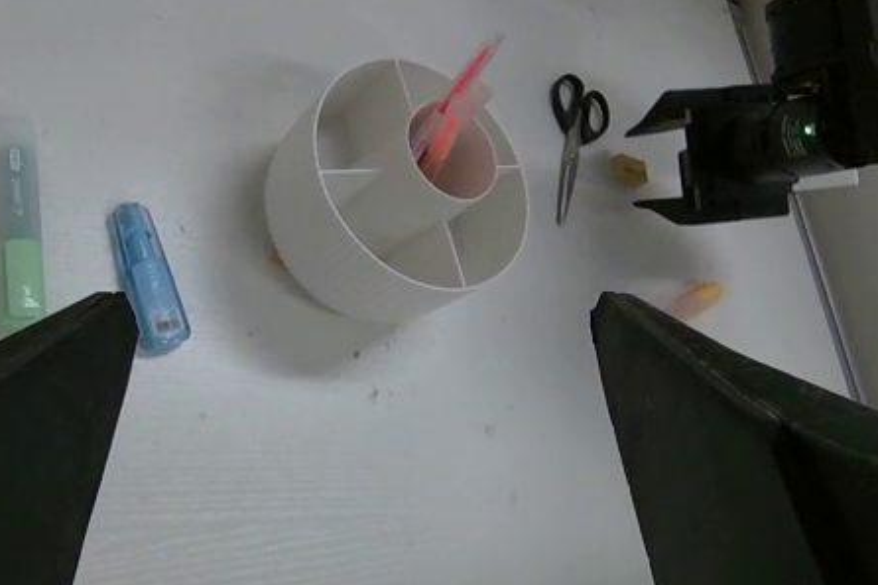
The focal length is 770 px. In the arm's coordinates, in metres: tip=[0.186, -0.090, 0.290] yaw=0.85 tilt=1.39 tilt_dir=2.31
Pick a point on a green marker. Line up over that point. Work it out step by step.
Green marker: pixel (18, 282)
Where the gripper would land: (81, 491)
Gap right in the image ≈ -0.048 m
Gap up in the image ≈ 0.092 m
Image right, in the arm's axes = (cos(yaw), sin(yaw)) = (cos(0.85), sin(0.85)) = (0.660, 0.751)
Image up, in the arm's axes = (-sin(yaw), cos(yaw)) = (-0.751, 0.660)
Move = gap right × image right + gap up × image up = -0.048 × (0.660, 0.751) + 0.092 × (-0.751, 0.660) = (-0.101, 0.025) m
Target = tip + move = (0.186, -0.090) + (-0.101, 0.025) = (0.085, -0.065) m
Distance to move = √((-0.101)² + 0.025²) = 0.104 m
Lined up already (within 0.02 m)? 0.104 ≥ 0.02, so no
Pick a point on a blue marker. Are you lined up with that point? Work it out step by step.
Blue marker: pixel (148, 282)
Where the gripper would land: (81, 491)
Gap right in the image ≈ 0.014 m
Gap up in the image ≈ 0.107 m
Image right, in the arm's axes = (cos(yaw), sin(yaw)) = (cos(0.85), sin(0.85)) = (0.660, 0.751)
Image up, in the arm's axes = (-sin(yaw), cos(yaw)) = (-0.751, 0.660)
Move = gap right × image right + gap up × image up = 0.014 × (0.660, 0.751) + 0.107 × (-0.751, 0.660) = (-0.071, 0.081) m
Target = tip + move = (0.186, -0.090) + (-0.071, 0.081) = (0.115, -0.009) m
Distance to move = √((-0.071)² + 0.081²) = 0.108 m
Lined up (within 0.02 m)? 0.108 ≥ 0.02, so no
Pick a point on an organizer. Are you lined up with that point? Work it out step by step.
Organizer: pixel (333, 197)
Where the gripper would land: (81, 491)
Gap right in the image ≈ 0.098 m
Gap up in the image ≈ 0.157 m
Image right, in the arm's axes = (cos(yaw), sin(yaw)) = (cos(0.85), sin(0.85)) = (0.660, 0.751)
Image up, in the arm's axes = (-sin(yaw), cos(yaw)) = (-0.751, 0.660)
Move = gap right × image right + gap up × image up = 0.098 × (0.660, 0.751) + 0.157 × (-0.751, 0.660) = (-0.053, 0.177) m
Target = tip + move = (0.186, -0.090) + (-0.053, 0.177) = (0.133, 0.087) m
Distance to move = √((-0.053)² + 0.177²) = 0.185 m
Lined up (within 0.02 m)? 0.185 ≥ 0.02, so no
